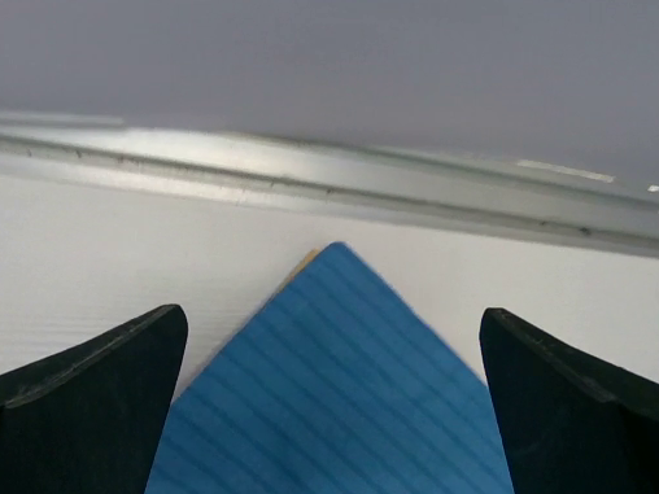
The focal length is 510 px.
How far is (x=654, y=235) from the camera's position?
0.374 meters

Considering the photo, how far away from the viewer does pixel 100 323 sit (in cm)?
25.6

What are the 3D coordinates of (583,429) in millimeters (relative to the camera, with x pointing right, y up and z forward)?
(43, -31, 82)

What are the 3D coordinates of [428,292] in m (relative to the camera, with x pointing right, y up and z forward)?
(0.061, -0.028, 0.307)

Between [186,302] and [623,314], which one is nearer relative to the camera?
[186,302]

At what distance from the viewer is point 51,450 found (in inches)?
3.38

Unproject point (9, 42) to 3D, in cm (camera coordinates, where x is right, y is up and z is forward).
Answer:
(-13.7, 8.8, 22.3)

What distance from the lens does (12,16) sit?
207 millimetres

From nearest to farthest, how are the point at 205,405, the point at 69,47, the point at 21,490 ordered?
the point at 21,490 → the point at 69,47 → the point at 205,405

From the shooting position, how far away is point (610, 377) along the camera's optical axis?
0.286ft

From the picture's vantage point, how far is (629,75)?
0.740 feet

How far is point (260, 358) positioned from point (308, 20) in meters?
0.160

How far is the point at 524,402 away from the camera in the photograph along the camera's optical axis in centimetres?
11.1

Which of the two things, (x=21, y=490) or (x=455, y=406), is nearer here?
(x=21, y=490)

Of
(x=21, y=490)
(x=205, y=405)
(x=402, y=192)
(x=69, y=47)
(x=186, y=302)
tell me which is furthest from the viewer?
(x=402, y=192)

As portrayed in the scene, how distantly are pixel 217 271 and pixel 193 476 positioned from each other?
0.338 feet

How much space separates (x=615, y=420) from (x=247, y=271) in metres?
0.227

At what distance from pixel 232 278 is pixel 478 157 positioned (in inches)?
6.98

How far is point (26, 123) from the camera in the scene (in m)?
0.276

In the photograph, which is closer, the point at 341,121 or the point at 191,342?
the point at 191,342

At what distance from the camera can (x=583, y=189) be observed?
1.194 feet

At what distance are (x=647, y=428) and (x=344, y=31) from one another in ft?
0.601

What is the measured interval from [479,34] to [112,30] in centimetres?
15.0
